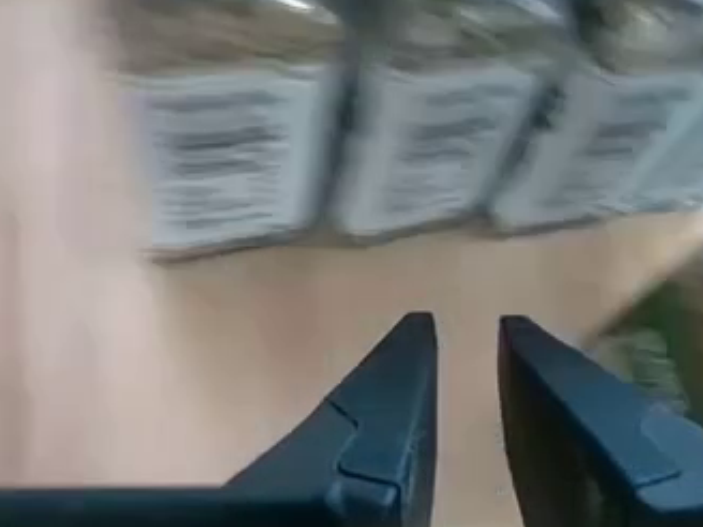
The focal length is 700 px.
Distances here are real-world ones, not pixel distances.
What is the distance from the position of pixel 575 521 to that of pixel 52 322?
188 millimetres

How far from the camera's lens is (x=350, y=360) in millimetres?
182

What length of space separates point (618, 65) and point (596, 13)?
12mm

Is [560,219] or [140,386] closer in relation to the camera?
[140,386]

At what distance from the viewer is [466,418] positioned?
179 millimetres

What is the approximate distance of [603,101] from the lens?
147 millimetres

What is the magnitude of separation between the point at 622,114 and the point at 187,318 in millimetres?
117

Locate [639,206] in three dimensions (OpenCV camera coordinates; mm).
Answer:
(89, -17, 208)

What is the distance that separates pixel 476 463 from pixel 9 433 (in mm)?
131

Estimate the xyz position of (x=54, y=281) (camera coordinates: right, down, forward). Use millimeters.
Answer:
(-93, 5, 227)

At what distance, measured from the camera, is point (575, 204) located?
19.3cm

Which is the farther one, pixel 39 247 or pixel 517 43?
pixel 39 247

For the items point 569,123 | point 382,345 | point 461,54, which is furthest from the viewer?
point 569,123

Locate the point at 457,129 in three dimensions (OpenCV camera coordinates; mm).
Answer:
(24, -30, 152)

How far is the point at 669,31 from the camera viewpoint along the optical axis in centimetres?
13.1

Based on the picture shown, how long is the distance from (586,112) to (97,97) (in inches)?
7.29

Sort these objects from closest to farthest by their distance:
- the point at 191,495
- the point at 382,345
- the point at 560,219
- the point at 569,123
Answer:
the point at 191,495 < the point at 382,345 < the point at 569,123 < the point at 560,219

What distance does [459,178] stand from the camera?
0.568ft

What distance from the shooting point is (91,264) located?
0.760 feet

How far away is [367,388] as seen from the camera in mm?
79

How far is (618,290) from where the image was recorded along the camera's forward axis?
0.203 m
